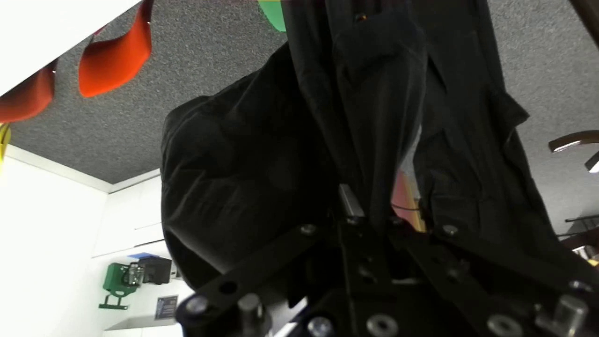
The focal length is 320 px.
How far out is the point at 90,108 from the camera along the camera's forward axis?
255.7cm

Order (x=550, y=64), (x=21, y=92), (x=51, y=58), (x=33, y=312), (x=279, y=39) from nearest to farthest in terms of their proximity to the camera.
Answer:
(x=51, y=58) < (x=21, y=92) < (x=279, y=39) < (x=550, y=64) < (x=33, y=312)

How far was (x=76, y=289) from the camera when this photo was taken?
3.152 meters

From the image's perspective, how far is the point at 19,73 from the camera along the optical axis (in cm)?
126.1

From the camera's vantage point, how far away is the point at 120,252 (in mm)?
3143

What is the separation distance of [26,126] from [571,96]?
4582 mm

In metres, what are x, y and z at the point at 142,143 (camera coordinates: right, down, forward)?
(-1.444, -0.233, 3.027)

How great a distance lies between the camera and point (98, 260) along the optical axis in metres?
3.341

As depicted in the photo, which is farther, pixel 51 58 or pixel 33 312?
pixel 33 312

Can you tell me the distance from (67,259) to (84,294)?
389 millimetres

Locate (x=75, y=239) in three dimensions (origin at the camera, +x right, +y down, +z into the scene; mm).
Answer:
(-2234, 727, 3259)

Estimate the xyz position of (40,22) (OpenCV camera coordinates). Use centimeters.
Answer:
(-84.6, -48.5, 106.8)

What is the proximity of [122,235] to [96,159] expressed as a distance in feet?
2.658

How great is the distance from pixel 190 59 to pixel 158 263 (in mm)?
2082

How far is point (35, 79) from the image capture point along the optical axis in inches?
54.88

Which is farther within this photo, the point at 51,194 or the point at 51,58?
the point at 51,194

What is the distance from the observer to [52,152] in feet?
10.158

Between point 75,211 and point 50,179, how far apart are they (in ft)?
1.283

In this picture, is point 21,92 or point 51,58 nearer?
point 51,58

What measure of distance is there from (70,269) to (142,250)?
0.790 m

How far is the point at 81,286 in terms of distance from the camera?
3197 millimetres

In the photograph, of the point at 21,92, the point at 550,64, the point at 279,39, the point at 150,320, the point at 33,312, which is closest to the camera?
the point at 21,92

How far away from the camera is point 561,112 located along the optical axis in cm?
284.3
